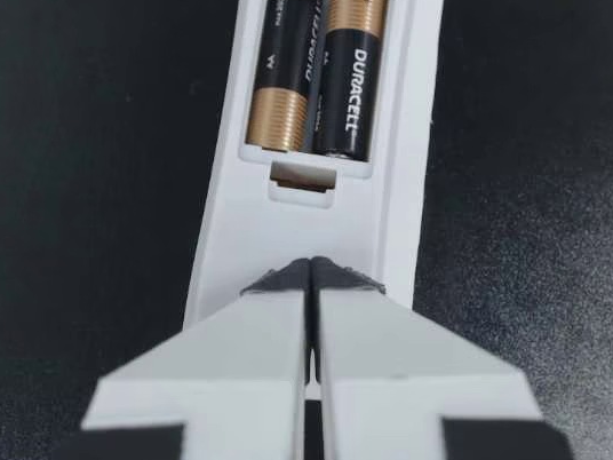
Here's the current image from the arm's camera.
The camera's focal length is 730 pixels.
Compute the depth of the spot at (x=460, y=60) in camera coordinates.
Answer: 0.214 metres
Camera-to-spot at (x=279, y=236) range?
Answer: 0.171 metres
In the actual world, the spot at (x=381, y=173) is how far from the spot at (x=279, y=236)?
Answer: 0.031 metres
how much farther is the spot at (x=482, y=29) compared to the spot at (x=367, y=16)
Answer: 0.030 metres
